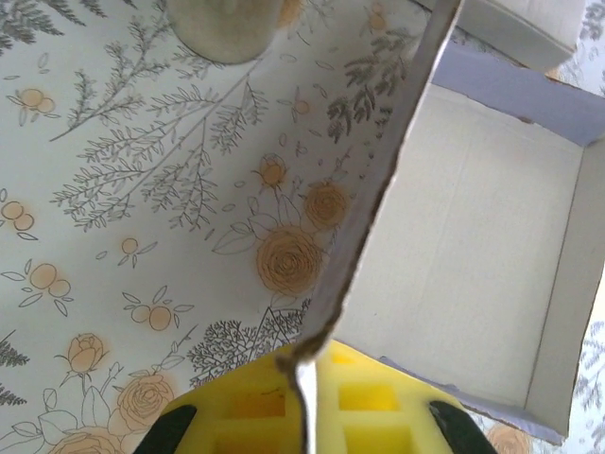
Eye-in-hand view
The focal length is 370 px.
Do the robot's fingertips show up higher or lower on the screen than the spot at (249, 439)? higher
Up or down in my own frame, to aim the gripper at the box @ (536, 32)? up
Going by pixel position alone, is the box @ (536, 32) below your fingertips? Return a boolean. false
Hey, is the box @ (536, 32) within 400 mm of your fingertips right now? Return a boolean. true
